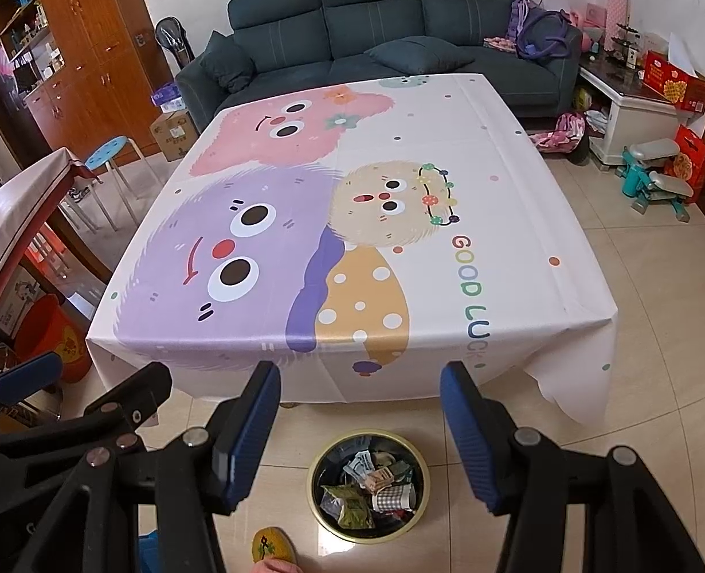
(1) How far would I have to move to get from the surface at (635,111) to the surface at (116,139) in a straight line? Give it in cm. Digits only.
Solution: 267.4
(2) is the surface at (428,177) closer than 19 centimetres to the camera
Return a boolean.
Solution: False
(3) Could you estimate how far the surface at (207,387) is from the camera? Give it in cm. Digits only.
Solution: 45.4
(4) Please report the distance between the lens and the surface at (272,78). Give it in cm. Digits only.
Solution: 168.6
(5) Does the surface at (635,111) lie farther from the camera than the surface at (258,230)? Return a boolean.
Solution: True
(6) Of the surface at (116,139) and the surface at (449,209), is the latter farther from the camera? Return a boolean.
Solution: False
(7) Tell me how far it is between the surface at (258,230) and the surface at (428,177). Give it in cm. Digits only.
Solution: 23.7
